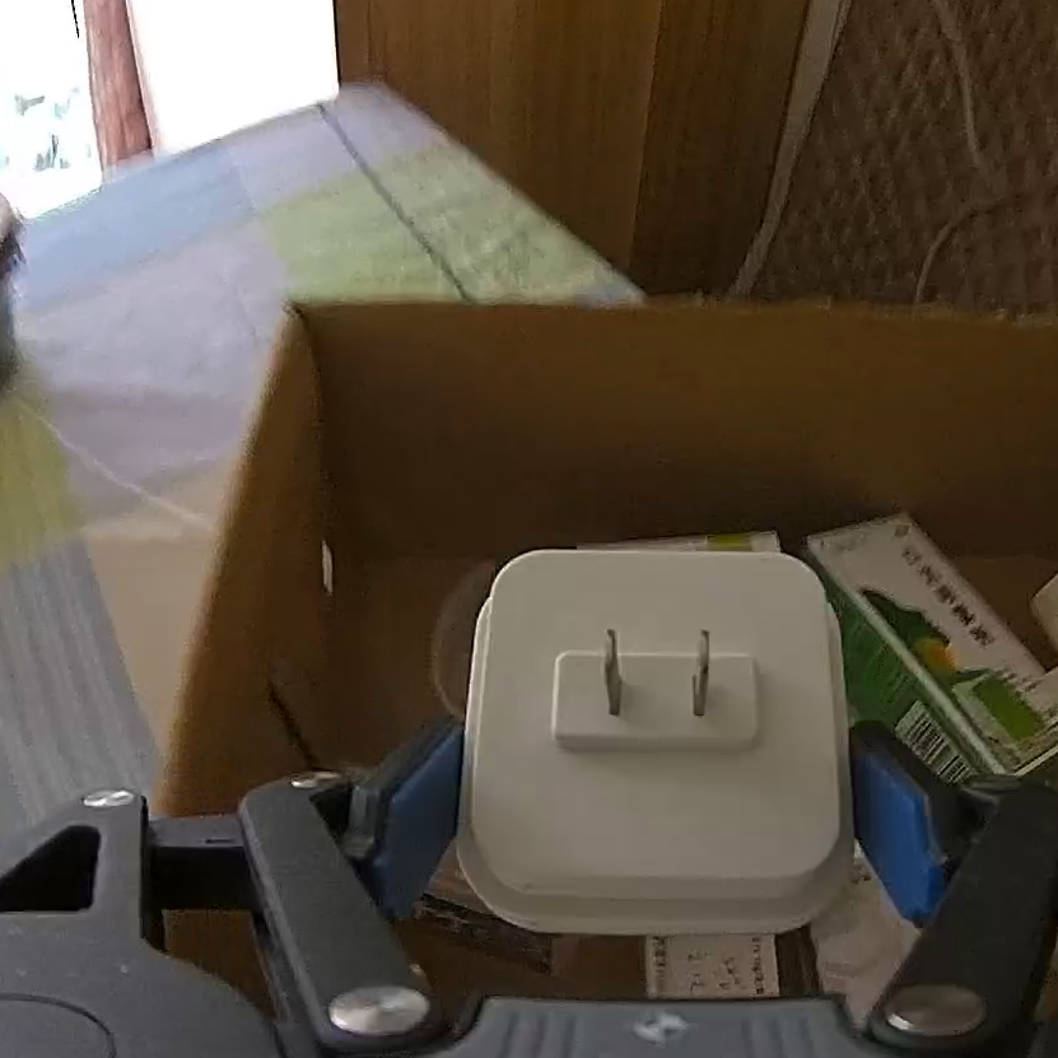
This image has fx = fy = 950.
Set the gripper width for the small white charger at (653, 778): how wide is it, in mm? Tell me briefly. 57 mm
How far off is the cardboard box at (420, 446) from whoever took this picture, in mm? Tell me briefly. Approximately 313 mm.
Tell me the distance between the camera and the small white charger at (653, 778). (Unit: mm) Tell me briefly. 134 mm from the camera.
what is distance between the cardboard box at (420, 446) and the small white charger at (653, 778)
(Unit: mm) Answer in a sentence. They're about 205 mm apart.
